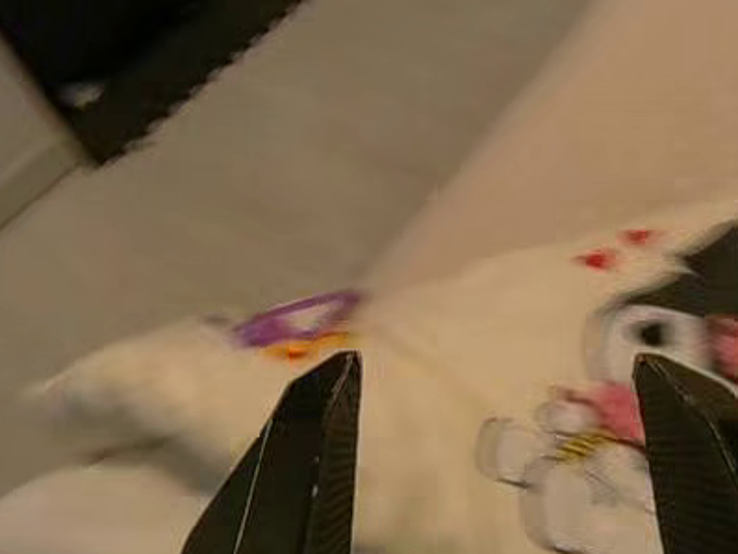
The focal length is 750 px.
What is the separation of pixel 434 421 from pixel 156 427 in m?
0.123

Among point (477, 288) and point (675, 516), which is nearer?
point (675, 516)

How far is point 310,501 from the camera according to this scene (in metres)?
0.080

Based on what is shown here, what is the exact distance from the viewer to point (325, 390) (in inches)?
3.84

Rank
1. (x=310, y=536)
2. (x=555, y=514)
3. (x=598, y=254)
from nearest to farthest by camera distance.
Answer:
(x=310, y=536)
(x=555, y=514)
(x=598, y=254)

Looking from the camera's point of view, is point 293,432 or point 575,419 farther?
point 575,419

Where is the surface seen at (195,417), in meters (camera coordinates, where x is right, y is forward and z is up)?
(-0.075, 0.342, -0.062)

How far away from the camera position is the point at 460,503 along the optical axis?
295 mm

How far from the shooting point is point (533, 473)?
0.305 meters

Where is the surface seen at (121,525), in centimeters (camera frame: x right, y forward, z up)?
(-11.8, 37.8, -12.0)

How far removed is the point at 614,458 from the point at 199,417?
0.590 ft

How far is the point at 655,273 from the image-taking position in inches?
15.24

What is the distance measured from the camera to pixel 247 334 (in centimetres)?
40.5

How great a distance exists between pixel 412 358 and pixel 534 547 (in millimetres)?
120

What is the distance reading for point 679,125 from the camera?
56.7 centimetres

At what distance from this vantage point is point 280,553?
0.074 m

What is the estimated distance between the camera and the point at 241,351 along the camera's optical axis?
384 millimetres

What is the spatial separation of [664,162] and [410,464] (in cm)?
35.3

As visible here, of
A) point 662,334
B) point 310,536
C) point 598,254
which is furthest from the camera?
point 598,254

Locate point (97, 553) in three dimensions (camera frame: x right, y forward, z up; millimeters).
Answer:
(-127, 370, -131)

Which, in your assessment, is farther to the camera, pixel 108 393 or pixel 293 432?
pixel 108 393

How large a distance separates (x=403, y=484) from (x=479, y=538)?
0.038 m

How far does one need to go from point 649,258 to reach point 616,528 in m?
0.167
